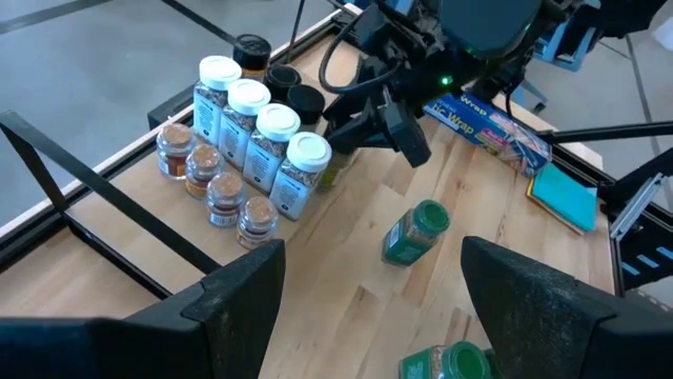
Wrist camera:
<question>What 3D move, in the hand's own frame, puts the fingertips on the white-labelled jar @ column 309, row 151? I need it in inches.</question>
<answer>1.6 to the left; 0.9 down; 9.5 forward</answer>
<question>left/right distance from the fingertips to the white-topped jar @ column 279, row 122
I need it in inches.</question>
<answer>2.9 to the left</answer>
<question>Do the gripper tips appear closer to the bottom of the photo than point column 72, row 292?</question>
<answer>no</answer>
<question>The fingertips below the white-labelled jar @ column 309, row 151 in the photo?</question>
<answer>yes</answer>
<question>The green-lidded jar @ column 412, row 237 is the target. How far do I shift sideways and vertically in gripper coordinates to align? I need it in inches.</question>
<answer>3.2 to the right; 5.6 down</answer>
